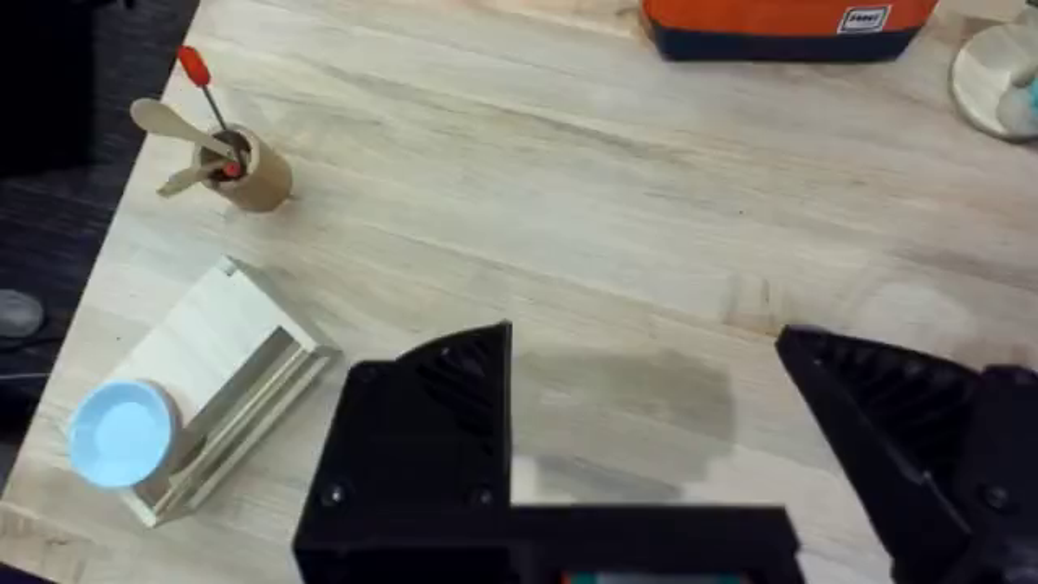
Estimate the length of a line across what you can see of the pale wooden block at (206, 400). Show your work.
True span ~ 12.0 cm
Endpoints: (141, 341), (254, 445)
Span in pixels = sqrt((254 - 141)**2 + (445 - 341)**2) = 154 px
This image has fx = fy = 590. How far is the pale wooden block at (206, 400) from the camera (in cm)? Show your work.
Depth = focal length * true span / span in pixels = 590 * 12.0 / 154 = 46.0 cm
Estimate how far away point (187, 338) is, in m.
0.46
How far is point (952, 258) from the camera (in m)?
0.48
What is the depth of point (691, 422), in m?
0.47
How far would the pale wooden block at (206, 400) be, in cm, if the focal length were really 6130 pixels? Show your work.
Depth = focal length * true span / span in pixels = 6130 * 12.0 / 154 = 477.7 cm
